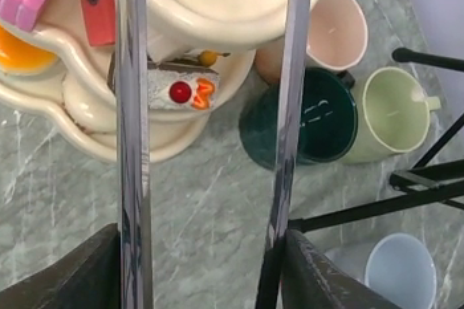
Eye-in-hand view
<question>If the gripper moves 50cm in the direction it points, is it still short of the light green mug at column 395, row 108, or not?</question>
<answer>No</answer>
<question>If the gripper were to line up with the dark green mug at column 328, row 108, would it shift left or right?</question>
<answer>Right</answer>
<question>Does the light green mug at column 395, row 108 lie on the left-hand or right-hand side of the gripper?</question>
<answer>Right</answer>
